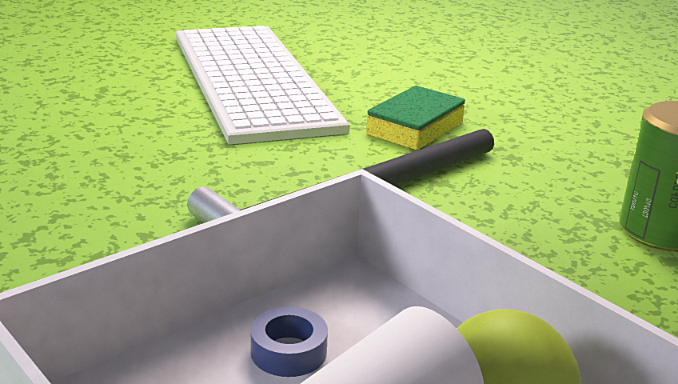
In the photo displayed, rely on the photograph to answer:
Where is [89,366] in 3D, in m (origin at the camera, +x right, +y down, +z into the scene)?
(-0.162, 0.112, 0.552)

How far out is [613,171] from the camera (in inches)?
33.67

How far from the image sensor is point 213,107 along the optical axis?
93.1 centimetres

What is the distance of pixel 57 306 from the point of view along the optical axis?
51.9 centimetres

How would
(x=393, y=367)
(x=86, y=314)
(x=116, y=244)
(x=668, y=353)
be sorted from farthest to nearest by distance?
(x=116, y=244) > (x=86, y=314) > (x=668, y=353) > (x=393, y=367)

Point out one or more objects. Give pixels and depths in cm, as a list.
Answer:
- sponge (415, 117): 88.4 cm
- keyboard (257, 86): 97.7 cm

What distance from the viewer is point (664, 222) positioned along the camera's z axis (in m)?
0.71

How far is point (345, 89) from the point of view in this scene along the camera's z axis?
3.379 ft

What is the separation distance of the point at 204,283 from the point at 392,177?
0.25 meters

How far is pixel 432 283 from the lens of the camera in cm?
62.7

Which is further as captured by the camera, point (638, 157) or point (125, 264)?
point (638, 157)

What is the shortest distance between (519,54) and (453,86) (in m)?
0.17

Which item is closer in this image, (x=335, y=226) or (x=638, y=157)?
(x=335, y=226)

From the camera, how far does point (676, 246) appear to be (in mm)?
713

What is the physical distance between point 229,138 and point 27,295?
0.39 metres

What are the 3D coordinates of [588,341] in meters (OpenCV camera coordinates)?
(0.154, 0.092, 0.528)

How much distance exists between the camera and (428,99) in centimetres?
93.1

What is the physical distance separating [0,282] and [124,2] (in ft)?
2.58
